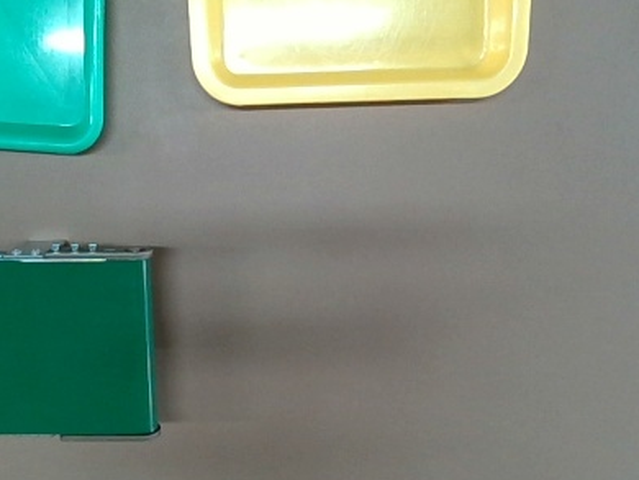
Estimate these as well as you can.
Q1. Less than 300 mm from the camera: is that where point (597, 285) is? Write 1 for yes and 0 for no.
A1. 0

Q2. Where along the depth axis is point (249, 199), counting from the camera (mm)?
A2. 549 mm

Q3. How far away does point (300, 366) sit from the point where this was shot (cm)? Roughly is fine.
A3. 58 cm

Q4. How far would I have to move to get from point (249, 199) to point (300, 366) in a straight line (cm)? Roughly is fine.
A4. 16 cm

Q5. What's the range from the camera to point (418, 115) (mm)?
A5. 549 mm

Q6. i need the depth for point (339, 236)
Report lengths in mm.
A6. 562 mm

